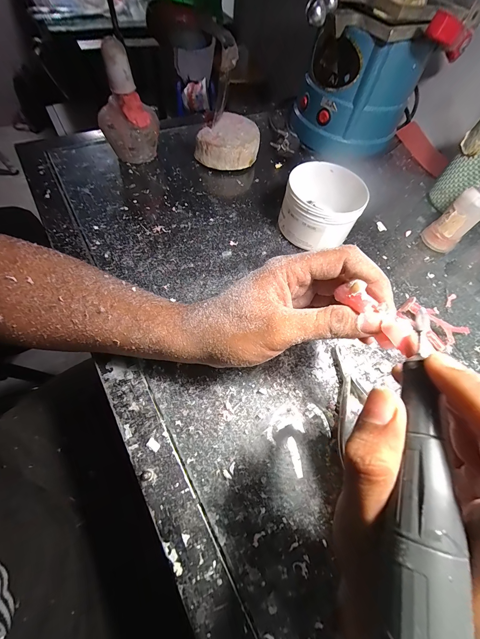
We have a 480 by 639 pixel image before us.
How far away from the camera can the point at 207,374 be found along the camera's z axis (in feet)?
0.81

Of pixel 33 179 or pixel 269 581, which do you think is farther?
pixel 33 179

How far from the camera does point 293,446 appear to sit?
22.6 cm

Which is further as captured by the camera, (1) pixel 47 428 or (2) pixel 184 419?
(1) pixel 47 428

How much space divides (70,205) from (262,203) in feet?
0.81

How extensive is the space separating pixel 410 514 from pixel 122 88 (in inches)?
17.86

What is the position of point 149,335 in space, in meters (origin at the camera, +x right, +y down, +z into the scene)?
(-0.065, 0.011, 0.194)

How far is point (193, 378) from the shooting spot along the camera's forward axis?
0.798 feet

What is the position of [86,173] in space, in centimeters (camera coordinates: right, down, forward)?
(-20.9, -19.9, 36.7)

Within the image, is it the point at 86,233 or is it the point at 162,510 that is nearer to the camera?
the point at 162,510

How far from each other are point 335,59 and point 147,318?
0.42 metres

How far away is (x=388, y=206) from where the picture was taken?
1.301 feet

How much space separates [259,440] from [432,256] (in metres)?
0.33

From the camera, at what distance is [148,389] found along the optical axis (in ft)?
0.78

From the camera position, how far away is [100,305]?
0.20 meters

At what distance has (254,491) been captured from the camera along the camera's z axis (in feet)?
0.68

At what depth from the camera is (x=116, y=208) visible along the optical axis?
34.0cm

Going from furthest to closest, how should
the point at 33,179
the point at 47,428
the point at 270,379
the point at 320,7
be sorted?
the point at 47,428, the point at 33,179, the point at 320,7, the point at 270,379

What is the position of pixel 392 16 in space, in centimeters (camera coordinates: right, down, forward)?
(17.8, -35.4, 31.4)

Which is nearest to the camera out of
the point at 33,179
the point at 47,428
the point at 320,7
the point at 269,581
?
the point at 269,581

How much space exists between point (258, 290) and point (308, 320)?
1.48 inches

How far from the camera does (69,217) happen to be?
32.4cm

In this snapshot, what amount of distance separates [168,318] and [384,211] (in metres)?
0.36
